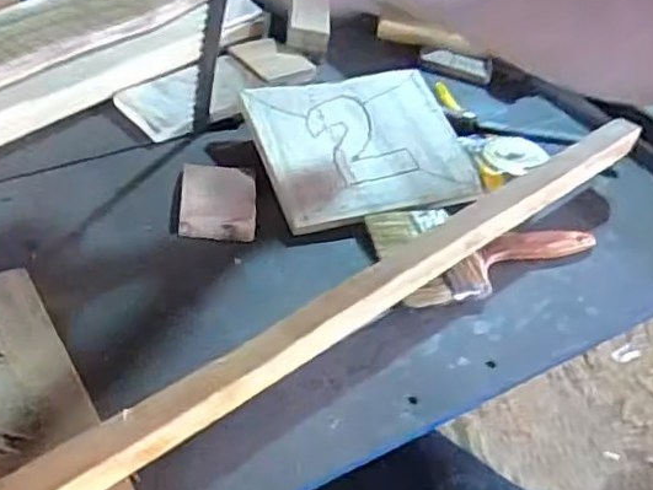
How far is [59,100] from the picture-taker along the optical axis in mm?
578

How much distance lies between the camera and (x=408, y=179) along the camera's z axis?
60.8cm

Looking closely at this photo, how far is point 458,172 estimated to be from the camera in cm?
62.5

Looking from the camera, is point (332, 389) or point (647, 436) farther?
point (647, 436)

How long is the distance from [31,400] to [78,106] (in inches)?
11.64

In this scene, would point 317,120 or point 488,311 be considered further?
point 317,120

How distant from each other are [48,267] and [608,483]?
1183 mm

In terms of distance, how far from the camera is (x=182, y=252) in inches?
20.79

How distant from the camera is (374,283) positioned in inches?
18.81

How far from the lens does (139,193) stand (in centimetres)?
55.9

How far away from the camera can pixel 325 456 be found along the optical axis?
17.54 inches

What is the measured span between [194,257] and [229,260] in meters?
0.026

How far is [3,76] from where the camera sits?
21.83 inches

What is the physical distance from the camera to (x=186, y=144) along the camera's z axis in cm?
61.2

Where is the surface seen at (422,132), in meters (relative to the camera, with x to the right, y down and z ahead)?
(0.081, -0.100, 0.638)

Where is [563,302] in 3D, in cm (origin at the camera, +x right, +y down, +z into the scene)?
(17.5, 4.2, 57.4)

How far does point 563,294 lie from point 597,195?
0.147 m

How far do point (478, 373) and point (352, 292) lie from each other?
112 millimetres

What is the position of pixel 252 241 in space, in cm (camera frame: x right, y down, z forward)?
(-5.8, -0.3, 55.1)

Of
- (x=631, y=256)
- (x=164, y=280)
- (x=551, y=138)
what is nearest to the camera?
(x=164, y=280)

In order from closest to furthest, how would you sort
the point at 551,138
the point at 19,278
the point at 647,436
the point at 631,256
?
1. the point at 19,278
2. the point at 631,256
3. the point at 551,138
4. the point at 647,436

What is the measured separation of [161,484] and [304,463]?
0.087 m

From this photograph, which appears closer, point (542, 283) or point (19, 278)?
point (19, 278)
